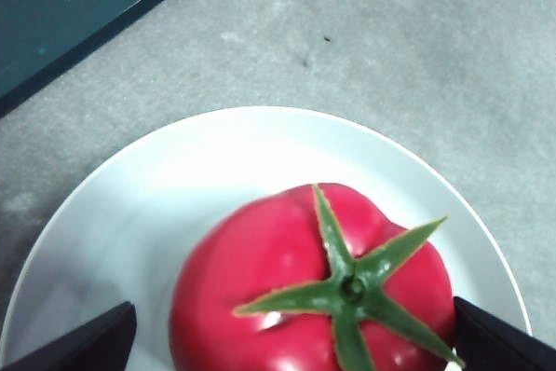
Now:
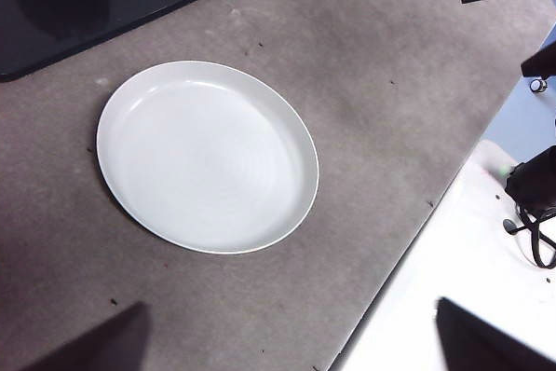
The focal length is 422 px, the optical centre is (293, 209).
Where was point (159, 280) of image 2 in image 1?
out of view
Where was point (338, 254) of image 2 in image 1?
out of view
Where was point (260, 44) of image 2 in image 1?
[326, 38]
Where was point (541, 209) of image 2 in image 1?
out of view
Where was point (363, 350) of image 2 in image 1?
out of view
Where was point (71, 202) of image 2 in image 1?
out of view
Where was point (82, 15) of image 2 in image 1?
out of view
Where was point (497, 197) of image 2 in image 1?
out of view
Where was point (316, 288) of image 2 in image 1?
out of view
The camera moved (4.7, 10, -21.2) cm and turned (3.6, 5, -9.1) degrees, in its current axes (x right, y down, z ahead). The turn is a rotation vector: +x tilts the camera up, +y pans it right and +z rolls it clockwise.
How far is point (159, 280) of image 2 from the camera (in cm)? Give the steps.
In image 1: out of view, so can't triangulate
Estimated depth ≈ 31.4 cm
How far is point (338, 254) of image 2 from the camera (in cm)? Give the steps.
In image 1: out of view, so can't triangulate
Estimated depth ≈ 38.4 cm
